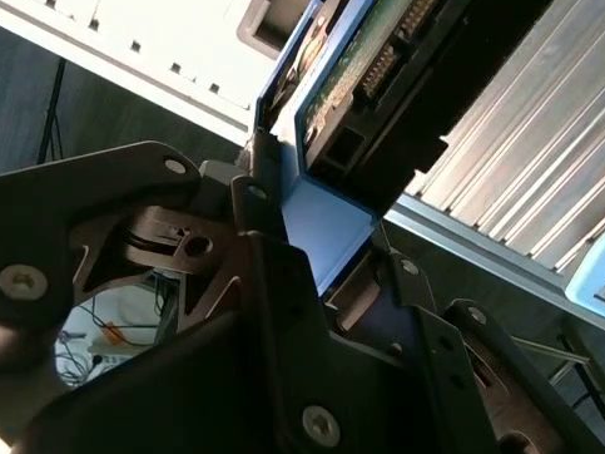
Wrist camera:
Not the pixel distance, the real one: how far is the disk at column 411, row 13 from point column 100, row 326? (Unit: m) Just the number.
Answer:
1.559
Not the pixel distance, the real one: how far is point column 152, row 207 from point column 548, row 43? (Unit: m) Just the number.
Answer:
0.464
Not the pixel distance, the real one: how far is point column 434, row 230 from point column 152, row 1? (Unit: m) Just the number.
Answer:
0.365
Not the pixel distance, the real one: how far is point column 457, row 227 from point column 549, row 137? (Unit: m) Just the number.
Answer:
0.127
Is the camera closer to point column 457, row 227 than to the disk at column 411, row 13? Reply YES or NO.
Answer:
NO.
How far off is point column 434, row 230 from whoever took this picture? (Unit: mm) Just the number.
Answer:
554
